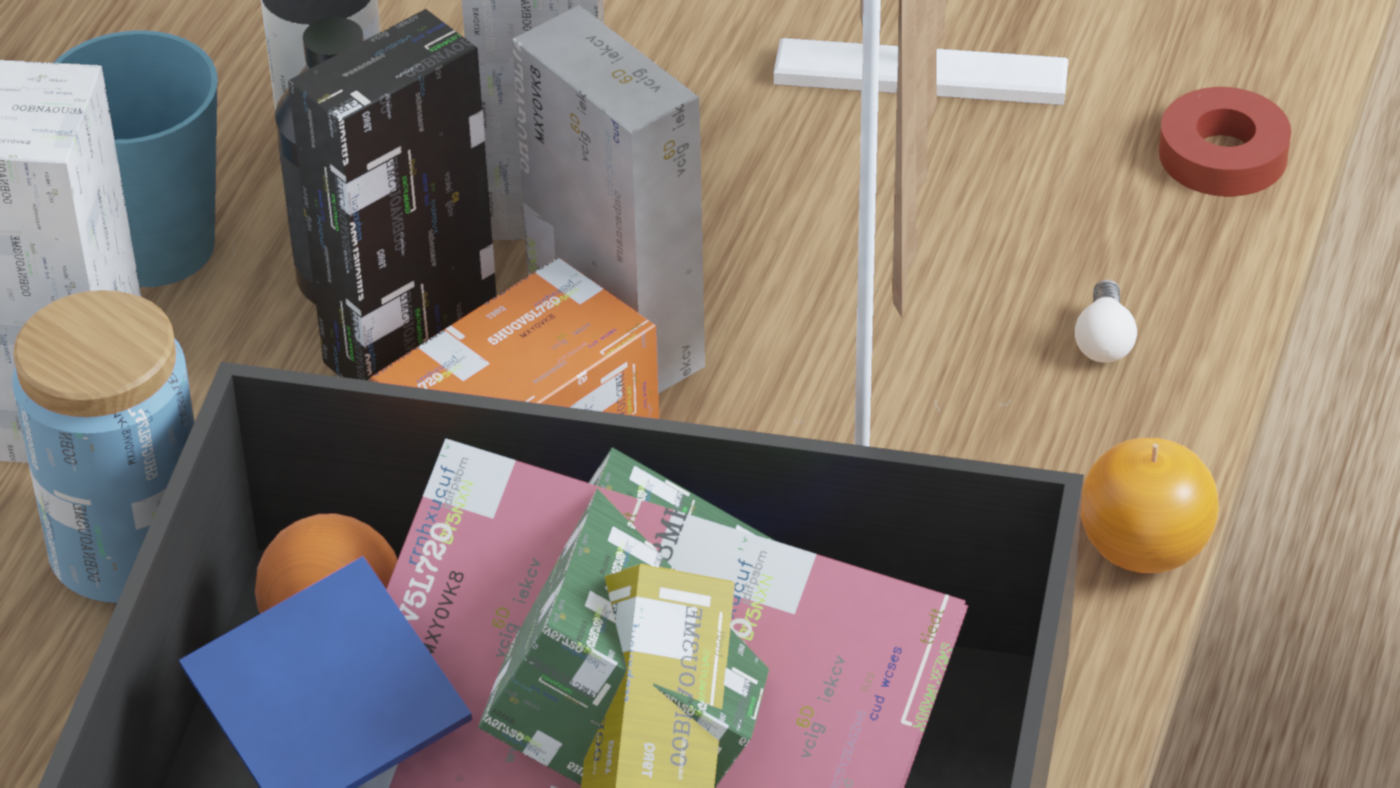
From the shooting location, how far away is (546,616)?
1.469 m

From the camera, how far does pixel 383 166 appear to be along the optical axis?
66.64 inches

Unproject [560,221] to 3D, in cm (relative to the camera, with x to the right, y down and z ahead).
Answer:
(-6.9, -8.6, 176.0)

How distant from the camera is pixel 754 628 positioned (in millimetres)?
1517

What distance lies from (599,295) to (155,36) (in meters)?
0.287

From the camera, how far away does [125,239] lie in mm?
1731

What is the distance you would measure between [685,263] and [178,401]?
0.268 meters

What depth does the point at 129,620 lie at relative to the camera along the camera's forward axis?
4.997 feet

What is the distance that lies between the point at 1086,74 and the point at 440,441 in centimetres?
51.1

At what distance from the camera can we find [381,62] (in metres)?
1.684

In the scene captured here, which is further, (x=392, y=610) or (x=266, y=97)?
(x=266, y=97)

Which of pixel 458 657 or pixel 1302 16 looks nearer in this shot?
pixel 458 657

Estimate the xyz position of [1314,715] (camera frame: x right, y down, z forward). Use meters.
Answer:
(0.425, 0.222, 2.447)

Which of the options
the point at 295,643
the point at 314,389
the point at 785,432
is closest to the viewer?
the point at 295,643

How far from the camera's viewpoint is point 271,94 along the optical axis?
1962 mm

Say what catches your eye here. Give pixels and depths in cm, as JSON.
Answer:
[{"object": "jar", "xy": [100, 429], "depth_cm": 160.3}]

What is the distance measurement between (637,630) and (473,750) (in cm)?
11.1

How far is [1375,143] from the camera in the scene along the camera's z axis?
288.2cm
